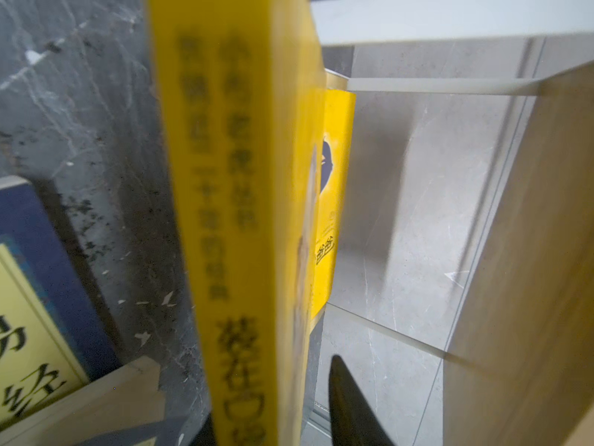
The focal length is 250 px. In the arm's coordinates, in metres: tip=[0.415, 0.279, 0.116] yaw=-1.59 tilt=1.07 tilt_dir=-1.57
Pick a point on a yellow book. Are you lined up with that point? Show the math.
Yellow book: at (340, 101)
Going straight down, the gripper lands at: (125, 280)
Gap right in the picture ≈ 0.161 m
Gap up in the picture ≈ 0.081 m
Picture right, in the arm's axes = (cos(yaw), sin(yaw)) = (cos(-1.59), sin(-1.59)) = (-0.019, -1.000)
Picture up, in the arm's axes = (-sin(yaw), cos(yaw)) = (1.000, -0.019)
Move = gap right · picture right + gap up · picture up = 0.161 · (-0.019, -1.000) + 0.081 · (1.000, -0.019) = (0.078, -0.163) m
Target = tip + move = (0.415, 0.279) + (0.078, -0.163) = (0.493, 0.116) m
Length of the move = √(0.078² + (-0.163)²) = 0.181 m
Lined up (within 0.02 m)? 0.181 ≥ 0.02, so no
